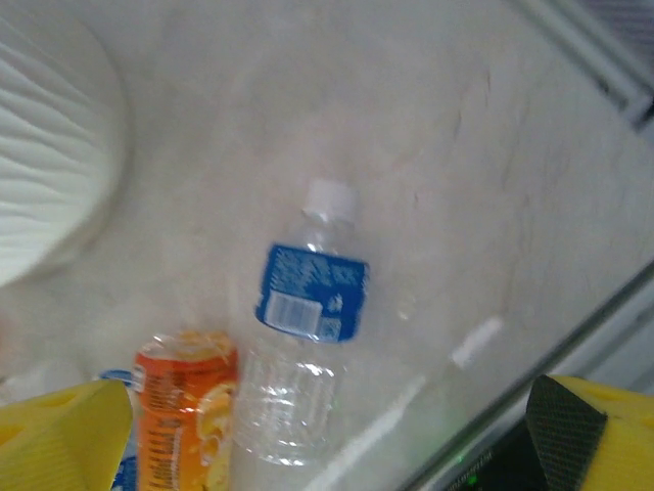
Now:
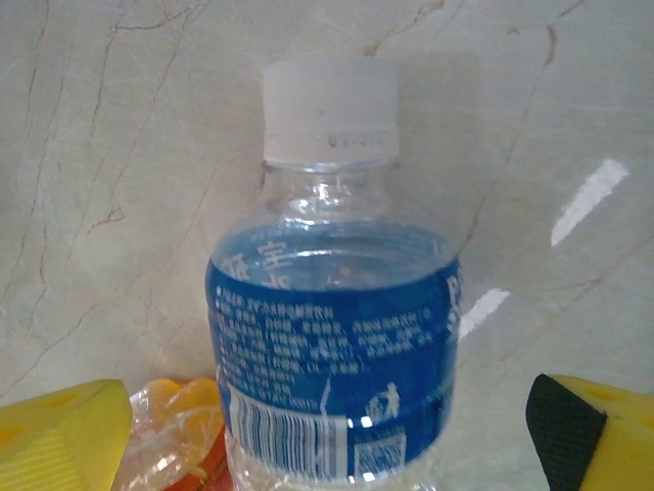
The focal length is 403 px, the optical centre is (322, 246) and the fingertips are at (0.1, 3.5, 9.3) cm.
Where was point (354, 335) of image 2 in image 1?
[332, 269]
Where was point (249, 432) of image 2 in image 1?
[277, 310]
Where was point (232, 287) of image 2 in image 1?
[286, 248]
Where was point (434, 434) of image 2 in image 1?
[351, 333]
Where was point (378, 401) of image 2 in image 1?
[333, 299]
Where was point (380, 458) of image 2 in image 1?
[330, 328]
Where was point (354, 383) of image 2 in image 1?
[327, 289]
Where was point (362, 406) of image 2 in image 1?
[327, 299]
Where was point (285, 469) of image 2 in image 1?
[290, 326]
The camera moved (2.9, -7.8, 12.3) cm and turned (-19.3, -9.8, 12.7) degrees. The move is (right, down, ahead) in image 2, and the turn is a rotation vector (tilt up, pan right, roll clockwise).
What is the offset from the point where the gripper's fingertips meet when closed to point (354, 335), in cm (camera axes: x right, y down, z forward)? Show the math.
Same point in image 1: (332, 269)
Lens distortion: small
With the camera's turn undone = (332, 269) rotated by (19.3, 9.8, -12.7) degrees = (393, 119)
Shift in y = 119 - 335 = -216 px
Pixels from centre = 119 - 246 = -127 px
Depth = (focal length * move down - pixels from centre * move ahead) / shift = (403 * (-7.8) - (-127) * 12.3) / (-216) = (-3143.4 - (-1562.1)) / (-216) = -1581.3 / (-216) = 7.3 cm
Right of the camera = (x - centre x) * depth / focal length = (354 - 322) * 7.3 / 403 = 0.6 cm
Down from the camera = (y - centre y) * depth / focal length = (335 - 246) * 7.3 / 403 = 1.6 cm
Offset = (right, down, depth) - fingertips = (0.6, 1.6, 7.3) - (0.1, 3.5, 9.3) = (0.5, -1.9, -2.0) cm
Between the fingers? no
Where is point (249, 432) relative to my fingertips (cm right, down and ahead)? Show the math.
Same point in image 1: (277, 310)
Lens distortion: small
With the camera's turn undone = (277, 310) rotated by (19.3, 9.8, -12.7) degrees = (346, 174)
Shift in y = 174 - 432 = -258 px
Pixels from centre = 174 - 246 = -72 px
Depth = (focal length * move down - pixels from centre * move ahead) / shift = (403 * (-7.8) - (-72) * 12.3) / (-258) = (-3143.4 - (-885.6)) / (-258) = -2257.8 / (-258) = 8.8 cm
Right of the camera = (x - centre x) * depth / focal length = (249 - 322) * 8.8 / 403 = -1.6 cm
Down from the camera = (y - centre y) * depth / focal length = (432 - 246) * 8.8 / 403 = 4.1 cm
Offset = (right, down, depth) - fingertips = (-1.6, 4.1, 8.8) - (0.1, 3.5, 9.3) = (-1.7, 0.6, -0.5) cm
Between the fingers? yes
